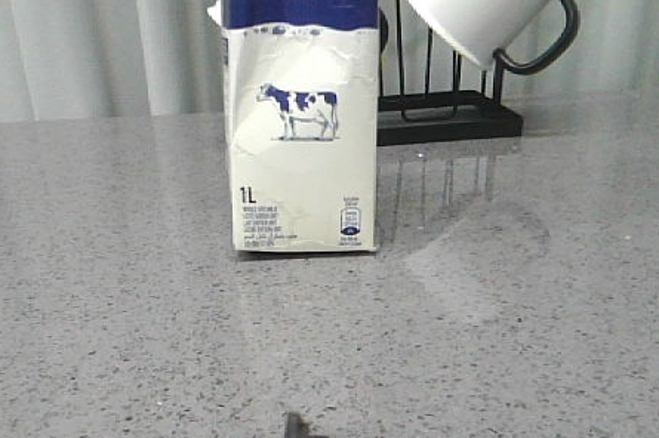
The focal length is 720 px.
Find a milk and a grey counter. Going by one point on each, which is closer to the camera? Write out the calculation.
Milk: at (304, 139), depth ≈ 35.4 cm
Grey counter: at (27, 369), depth ≈ 29.9 cm
Compare the depths: 29.9 < 35.4
Answer: grey counter
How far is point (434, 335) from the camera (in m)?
0.303
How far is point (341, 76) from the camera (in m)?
0.339
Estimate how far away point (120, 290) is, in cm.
36.3
